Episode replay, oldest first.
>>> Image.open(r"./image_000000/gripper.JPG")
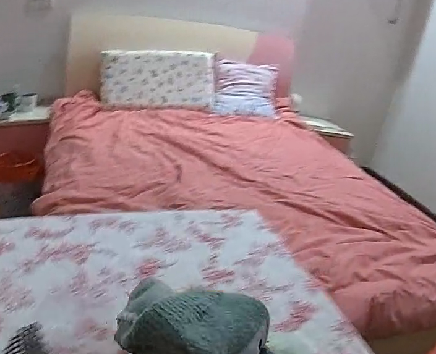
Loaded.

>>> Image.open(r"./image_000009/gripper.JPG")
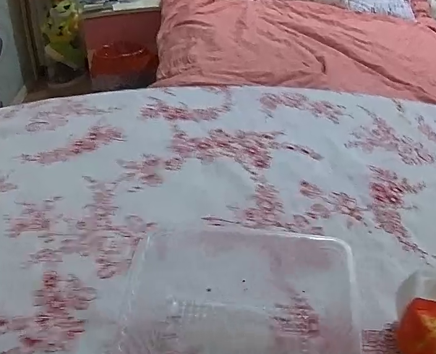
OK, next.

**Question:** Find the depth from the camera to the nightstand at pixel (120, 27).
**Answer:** 1.80 meters

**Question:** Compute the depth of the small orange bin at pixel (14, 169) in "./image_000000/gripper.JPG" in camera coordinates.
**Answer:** 1.85 meters

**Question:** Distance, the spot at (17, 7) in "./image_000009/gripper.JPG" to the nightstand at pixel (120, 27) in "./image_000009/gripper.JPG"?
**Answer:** 0.69 meters

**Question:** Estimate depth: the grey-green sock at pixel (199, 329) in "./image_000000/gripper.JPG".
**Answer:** 0.10 meters

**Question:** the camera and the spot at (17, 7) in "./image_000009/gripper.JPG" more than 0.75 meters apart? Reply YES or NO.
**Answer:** YES

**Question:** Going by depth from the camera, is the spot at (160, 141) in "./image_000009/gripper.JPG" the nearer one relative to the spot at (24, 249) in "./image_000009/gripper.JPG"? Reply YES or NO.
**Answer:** NO

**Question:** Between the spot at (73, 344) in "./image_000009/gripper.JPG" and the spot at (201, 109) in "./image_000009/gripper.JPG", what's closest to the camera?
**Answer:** the spot at (73, 344) in "./image_000009/gripper.JPG"

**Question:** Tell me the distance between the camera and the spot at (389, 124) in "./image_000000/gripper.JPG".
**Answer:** 3.19 meters

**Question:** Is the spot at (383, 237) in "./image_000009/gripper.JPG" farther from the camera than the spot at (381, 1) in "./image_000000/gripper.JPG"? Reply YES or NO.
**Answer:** NO

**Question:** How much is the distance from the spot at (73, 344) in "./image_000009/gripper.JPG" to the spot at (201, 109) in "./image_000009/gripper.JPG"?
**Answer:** 0.19 meters

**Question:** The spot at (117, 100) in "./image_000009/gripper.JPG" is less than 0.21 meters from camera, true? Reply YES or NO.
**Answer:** NO

